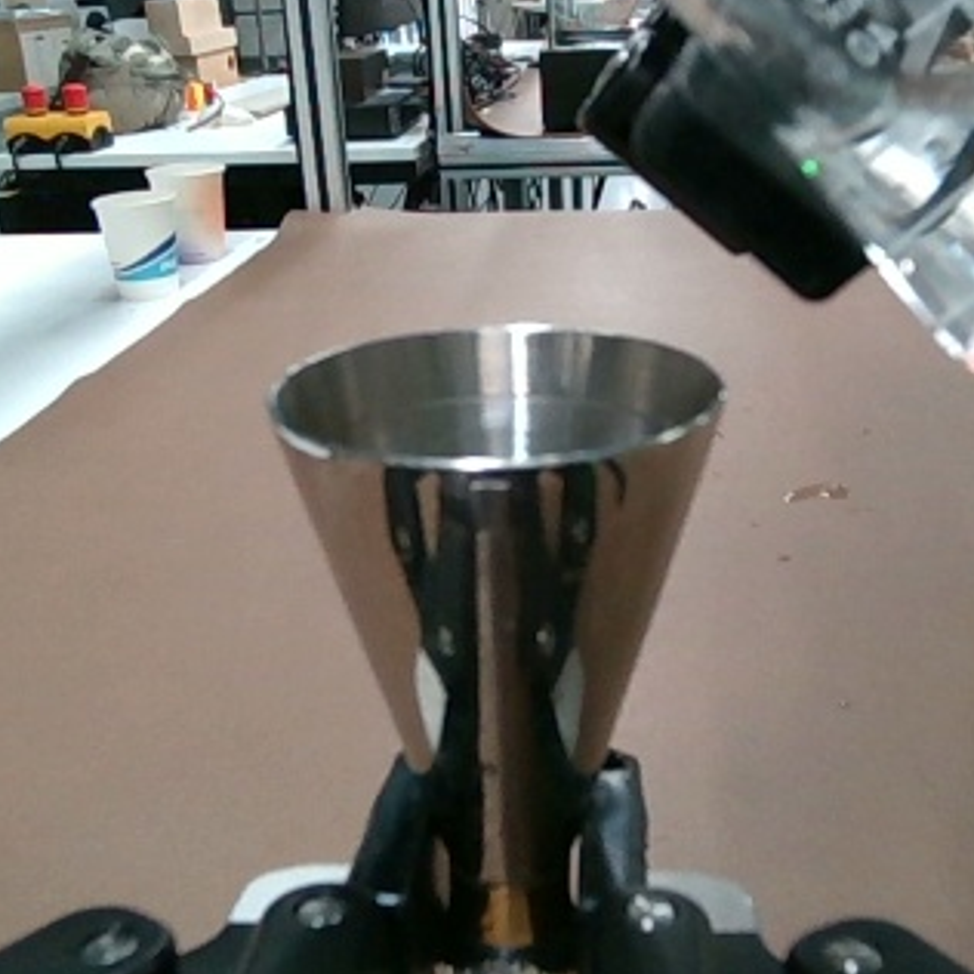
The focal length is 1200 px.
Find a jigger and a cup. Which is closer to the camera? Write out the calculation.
Jigger: pixel (494, 479), depth ≈ 10.3 cm
Cup: pixel (198, 183), depth ≈ 109.8 cm
Depths: 10.3 < 109.8
Closer: jigger
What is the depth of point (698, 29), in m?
0.192
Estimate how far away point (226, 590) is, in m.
0.523
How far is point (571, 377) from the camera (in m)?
0.141
